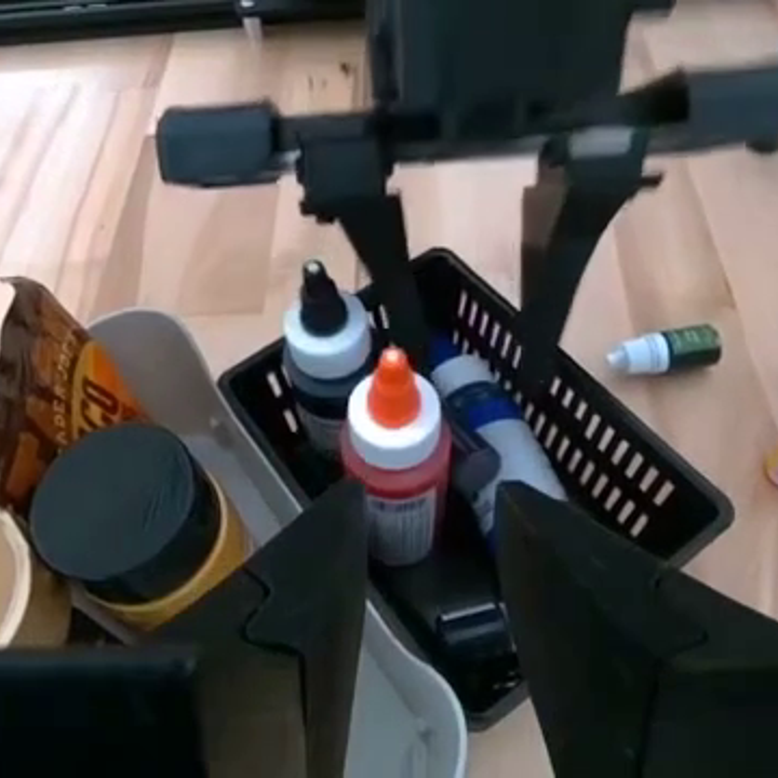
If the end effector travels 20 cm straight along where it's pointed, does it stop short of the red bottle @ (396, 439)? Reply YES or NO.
NO
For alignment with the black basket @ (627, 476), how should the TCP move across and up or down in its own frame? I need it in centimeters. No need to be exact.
8 cm to the right, then 6 cm down
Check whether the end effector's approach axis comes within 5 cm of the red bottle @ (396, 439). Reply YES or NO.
YES
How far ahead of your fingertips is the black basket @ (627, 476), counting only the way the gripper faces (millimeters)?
133 mm
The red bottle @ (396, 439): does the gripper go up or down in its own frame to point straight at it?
down
